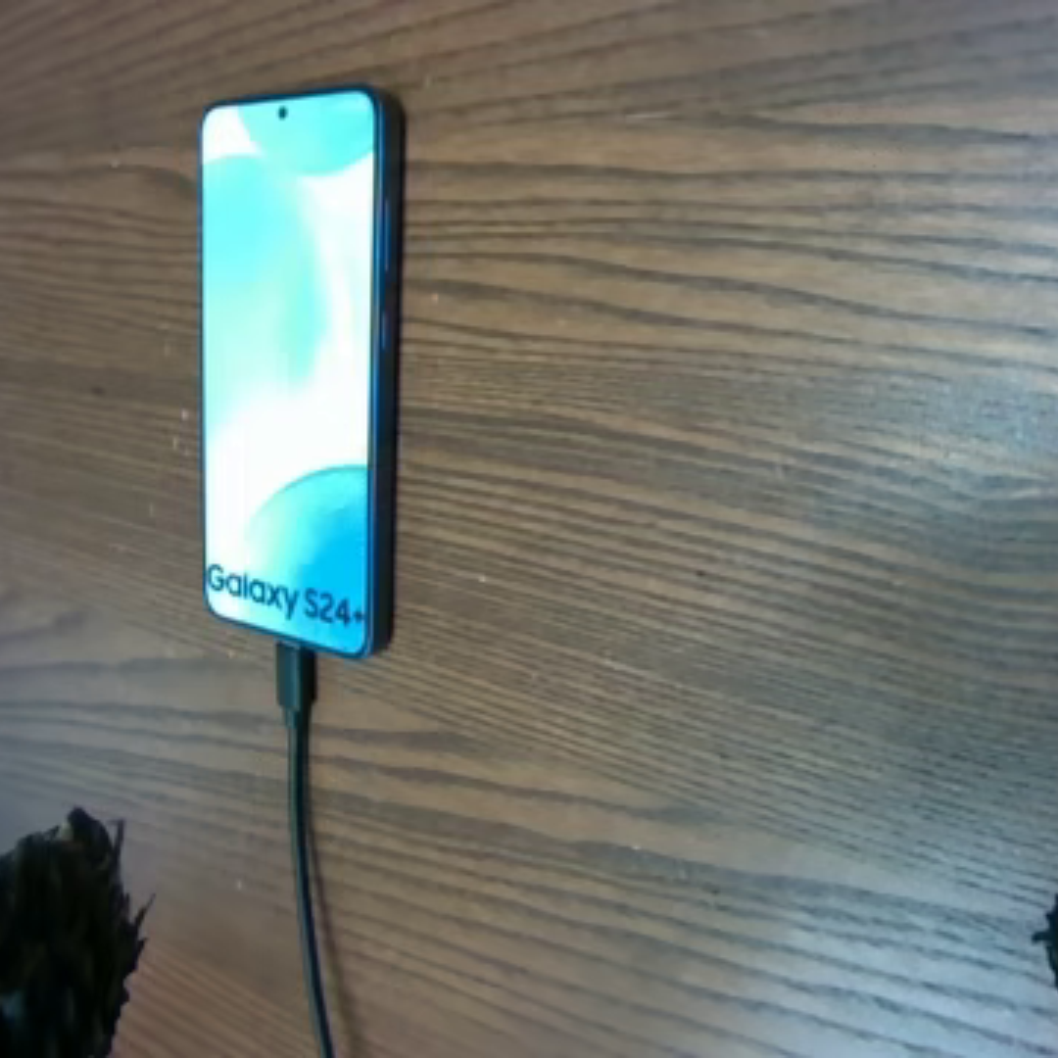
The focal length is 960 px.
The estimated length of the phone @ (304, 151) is 6.1 in.
